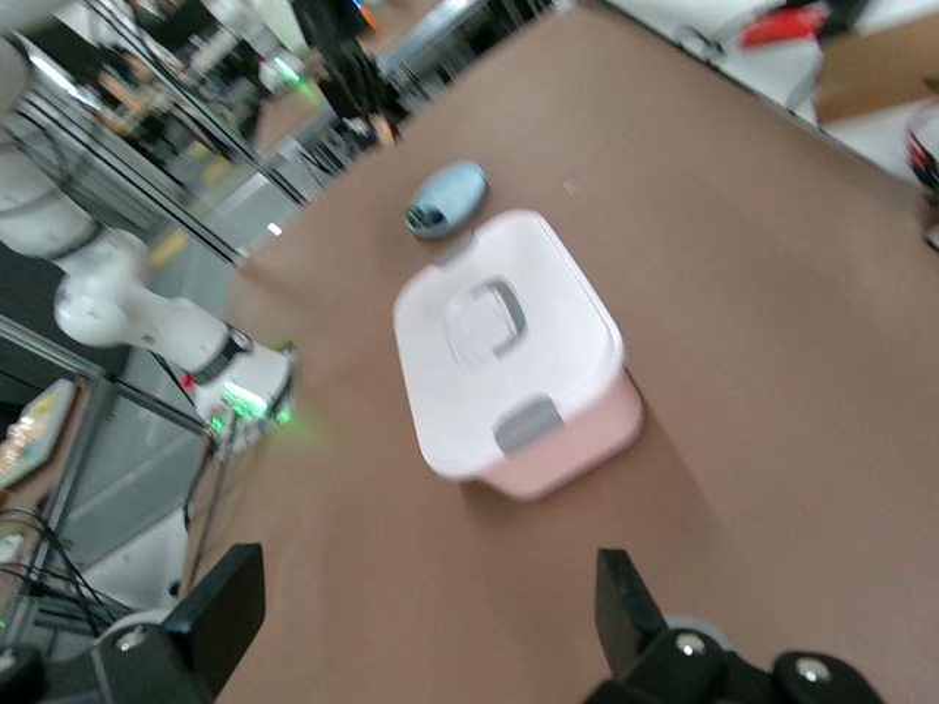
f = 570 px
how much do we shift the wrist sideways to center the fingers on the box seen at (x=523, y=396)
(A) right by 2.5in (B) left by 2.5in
(A) right by 2.5in
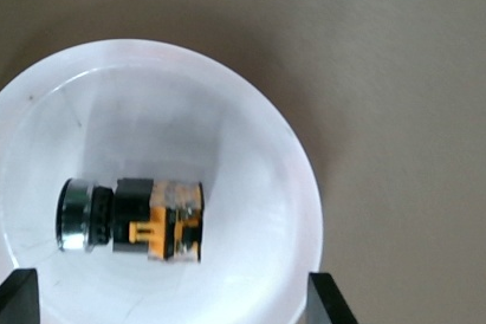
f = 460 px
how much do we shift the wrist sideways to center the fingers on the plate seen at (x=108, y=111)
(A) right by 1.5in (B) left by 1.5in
(B) left by 1.5in
